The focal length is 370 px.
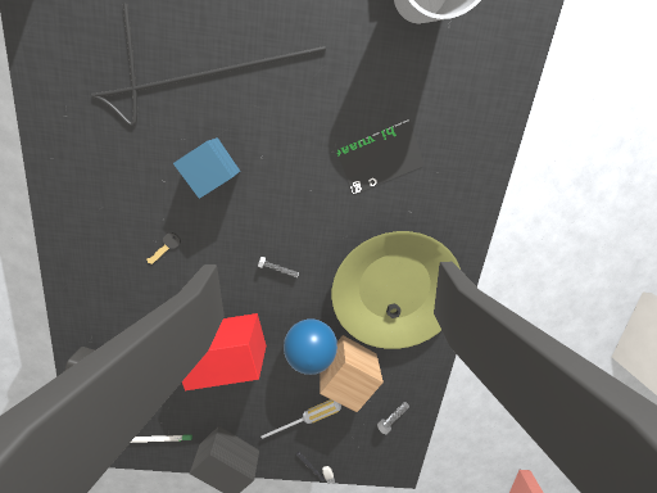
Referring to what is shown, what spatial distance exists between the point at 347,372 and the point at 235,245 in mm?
205

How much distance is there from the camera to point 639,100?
3.916ft

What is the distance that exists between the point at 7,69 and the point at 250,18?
1.21 metres

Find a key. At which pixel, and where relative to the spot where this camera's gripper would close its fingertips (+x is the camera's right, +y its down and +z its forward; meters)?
(168, 244), offset (-0.191, -0.019, 0.296)

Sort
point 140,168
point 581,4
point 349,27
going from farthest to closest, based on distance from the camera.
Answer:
point 581,4
point 140,168
point 349,27

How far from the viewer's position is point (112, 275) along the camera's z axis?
45.4 cm

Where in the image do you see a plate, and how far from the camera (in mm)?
(388, 283), 463 mm

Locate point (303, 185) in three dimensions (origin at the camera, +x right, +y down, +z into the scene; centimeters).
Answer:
(-2.9, -7.0, 42.1)

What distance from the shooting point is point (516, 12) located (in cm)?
36.5

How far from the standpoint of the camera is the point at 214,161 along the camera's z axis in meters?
0.37

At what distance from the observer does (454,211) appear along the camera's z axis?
0.44 meters

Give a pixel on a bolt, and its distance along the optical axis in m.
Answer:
[276, 267], 0.447 m

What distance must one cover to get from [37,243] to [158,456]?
14.09 inches

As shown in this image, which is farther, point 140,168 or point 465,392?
point 465,392

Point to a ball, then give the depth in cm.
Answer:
(309,347), 42.6 cm

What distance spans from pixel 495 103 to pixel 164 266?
424mm

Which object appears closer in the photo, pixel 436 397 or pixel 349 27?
pixel 349 27

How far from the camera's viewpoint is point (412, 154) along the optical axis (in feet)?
1.35

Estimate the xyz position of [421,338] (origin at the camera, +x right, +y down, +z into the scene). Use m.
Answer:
(0.120, 0.119, 0.475)

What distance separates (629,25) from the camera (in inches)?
43.93

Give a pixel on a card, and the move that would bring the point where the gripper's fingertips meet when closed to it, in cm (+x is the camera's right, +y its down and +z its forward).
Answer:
(380, 157), offset (5.8, -11.7, 26.8)

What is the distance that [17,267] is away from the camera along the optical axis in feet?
4.40

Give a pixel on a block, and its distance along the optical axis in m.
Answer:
(207, 167), 0.370 m
